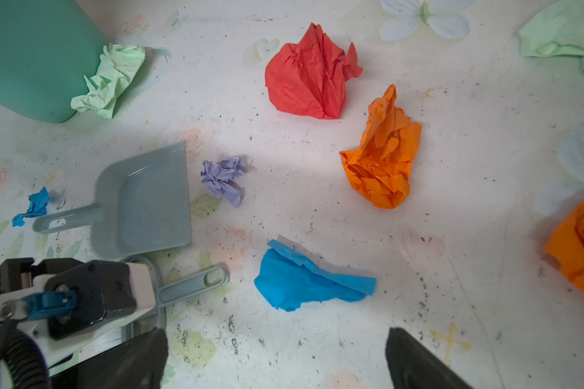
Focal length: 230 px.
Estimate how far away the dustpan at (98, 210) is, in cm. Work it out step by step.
Physical size ≈ 19.1 cm
Opposite edges: (32, 224), (187, 192)
Size in pixels = √((187 - 32)² + (224 - 192)²) = 158 px
Distance from the camera = focal length · physical size / size in pixels = 230 · 19.1 / 158 = 27.8 cm
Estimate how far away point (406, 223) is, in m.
0.20
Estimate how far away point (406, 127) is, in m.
0.20
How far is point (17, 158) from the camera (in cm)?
39.3
